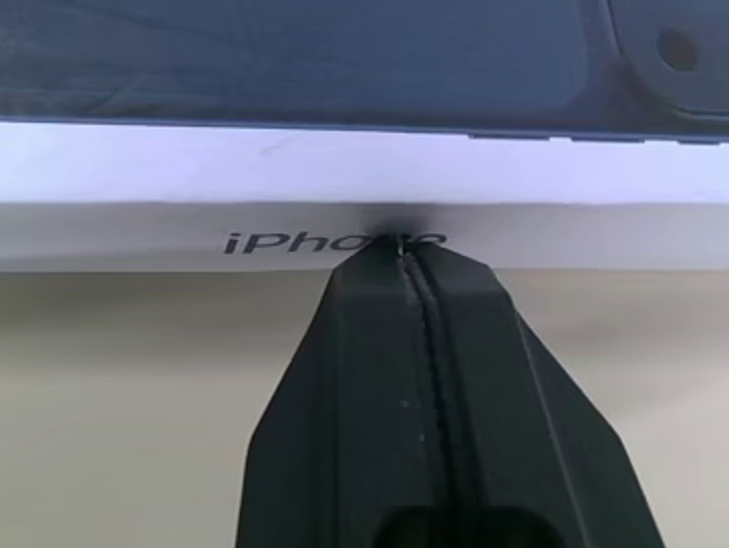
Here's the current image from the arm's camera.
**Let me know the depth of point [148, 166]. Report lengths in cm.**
8.2 cm, roughly.

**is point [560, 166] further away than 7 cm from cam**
Yes

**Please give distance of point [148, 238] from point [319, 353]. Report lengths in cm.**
Around 2.9 cm, point to point.

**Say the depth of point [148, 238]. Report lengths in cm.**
The camera is 9.0 cm from point [148, 238].

